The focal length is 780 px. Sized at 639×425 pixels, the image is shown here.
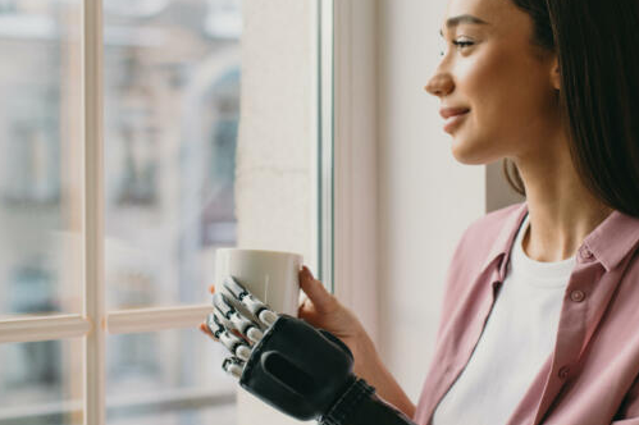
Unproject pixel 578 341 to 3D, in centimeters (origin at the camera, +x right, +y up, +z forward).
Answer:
(25, -12, 73)

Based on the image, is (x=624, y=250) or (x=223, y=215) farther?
(x=223, y=215)

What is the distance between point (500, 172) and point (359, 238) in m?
0.24

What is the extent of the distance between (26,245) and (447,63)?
1.74 feet

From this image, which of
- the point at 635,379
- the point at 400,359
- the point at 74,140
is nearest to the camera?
the point at 635,379

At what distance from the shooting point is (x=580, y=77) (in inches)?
29.6

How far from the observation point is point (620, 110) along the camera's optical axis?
2.49ft

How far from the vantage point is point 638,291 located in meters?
0.73

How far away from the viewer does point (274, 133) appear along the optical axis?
3.63 ft

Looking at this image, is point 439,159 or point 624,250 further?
point 439,159

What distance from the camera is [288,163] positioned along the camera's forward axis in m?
1.12

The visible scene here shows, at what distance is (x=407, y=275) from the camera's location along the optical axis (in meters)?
1.10

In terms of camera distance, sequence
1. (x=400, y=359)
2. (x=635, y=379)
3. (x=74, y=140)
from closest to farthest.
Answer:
(x=635, y=379) < (x=74, y=140) < (x=400, y=359)

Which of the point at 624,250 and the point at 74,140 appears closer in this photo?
the point at 624,250

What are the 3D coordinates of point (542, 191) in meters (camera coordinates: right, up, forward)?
(0.24, 0.02, 0.84)

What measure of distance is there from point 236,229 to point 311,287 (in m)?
0.24

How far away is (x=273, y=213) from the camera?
1110 millimetres

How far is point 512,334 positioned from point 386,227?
0.33 metres

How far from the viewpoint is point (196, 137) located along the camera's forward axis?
1.04 metres

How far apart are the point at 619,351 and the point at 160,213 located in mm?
585

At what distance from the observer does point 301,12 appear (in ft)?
3.70

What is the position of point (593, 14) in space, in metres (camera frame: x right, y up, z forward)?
(0.27, 0.19, 0.75)

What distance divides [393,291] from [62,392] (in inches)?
18.4
